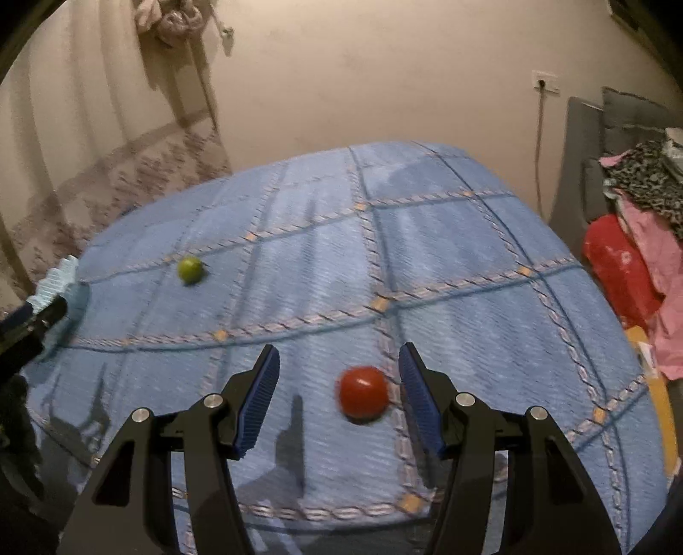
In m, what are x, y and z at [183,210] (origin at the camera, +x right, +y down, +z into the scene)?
(-0.273, -0.125, 0.391)

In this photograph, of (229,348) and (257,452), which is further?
(229,348)

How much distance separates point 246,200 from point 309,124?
797 millimetres

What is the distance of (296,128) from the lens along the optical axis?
962mm

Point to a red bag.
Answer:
[619, 265]

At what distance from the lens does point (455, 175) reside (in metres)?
0.300

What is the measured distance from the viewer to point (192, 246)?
29.4 cm

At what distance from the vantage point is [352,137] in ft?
3.256

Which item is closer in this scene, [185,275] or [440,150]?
[185,275]

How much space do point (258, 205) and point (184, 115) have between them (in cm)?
93.1

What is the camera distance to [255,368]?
0.094m

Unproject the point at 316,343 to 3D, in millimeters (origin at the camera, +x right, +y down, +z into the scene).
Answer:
(-15, 41, 171)

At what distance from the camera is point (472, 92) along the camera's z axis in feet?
2.588

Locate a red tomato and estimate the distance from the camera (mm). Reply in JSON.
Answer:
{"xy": [364, 393], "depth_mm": 119}

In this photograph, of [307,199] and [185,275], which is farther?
[307,199]

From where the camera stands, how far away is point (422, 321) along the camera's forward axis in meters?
0.161

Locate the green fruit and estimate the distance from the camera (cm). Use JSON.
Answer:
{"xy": [190, 269], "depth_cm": 23.4}

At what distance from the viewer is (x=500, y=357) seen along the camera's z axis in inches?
5.12

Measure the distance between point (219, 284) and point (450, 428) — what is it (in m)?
0.229

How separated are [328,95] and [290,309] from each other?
1018mm
